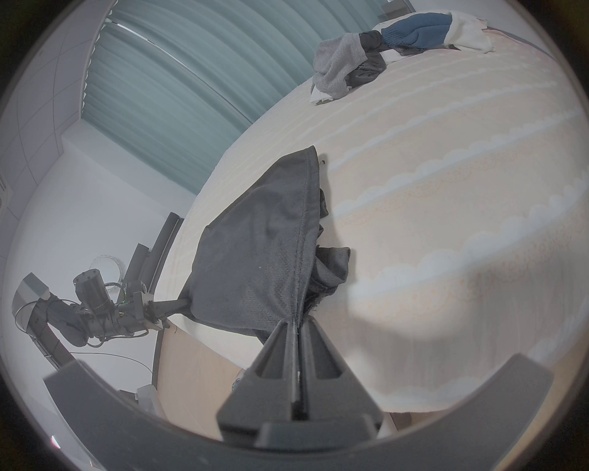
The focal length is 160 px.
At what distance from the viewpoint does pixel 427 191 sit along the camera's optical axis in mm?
97

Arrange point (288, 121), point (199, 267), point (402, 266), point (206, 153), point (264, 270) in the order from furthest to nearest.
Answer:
point (206, 153), point (288, 121), point (199, 267), point (264, 270), point (402, 266)

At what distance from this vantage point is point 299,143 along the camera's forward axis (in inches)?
11.12

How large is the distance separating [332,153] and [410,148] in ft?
0.335

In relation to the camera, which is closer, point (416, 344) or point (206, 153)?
point (416, 344)

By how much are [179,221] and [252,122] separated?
1.780 meters

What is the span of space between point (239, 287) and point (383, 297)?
5.95 inches

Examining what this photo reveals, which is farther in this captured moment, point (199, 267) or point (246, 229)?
point (199, 267)

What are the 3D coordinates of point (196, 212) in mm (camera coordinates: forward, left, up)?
(725, 497, 118)

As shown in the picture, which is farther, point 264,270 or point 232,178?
point 232,178

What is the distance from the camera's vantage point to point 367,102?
0.204 metres

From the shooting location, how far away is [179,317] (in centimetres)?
32.1

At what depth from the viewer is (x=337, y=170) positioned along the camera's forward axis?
0.575 ft

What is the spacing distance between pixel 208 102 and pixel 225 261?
70.66 inches

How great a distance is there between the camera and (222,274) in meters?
0.223

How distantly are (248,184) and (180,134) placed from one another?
195.2 cm

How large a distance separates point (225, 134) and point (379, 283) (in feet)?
6.474

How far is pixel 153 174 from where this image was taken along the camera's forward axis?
5.953 feet

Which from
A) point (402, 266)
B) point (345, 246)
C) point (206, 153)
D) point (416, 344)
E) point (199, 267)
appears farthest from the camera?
point (206, 153)

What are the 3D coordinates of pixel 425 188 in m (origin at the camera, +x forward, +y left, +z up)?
(0.099, -0.101, 0.036)

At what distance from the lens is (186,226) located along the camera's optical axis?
76.6 cm

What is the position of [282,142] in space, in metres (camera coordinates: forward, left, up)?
(0.352, 0.028, 0.228)

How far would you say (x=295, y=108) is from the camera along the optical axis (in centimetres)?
48.3
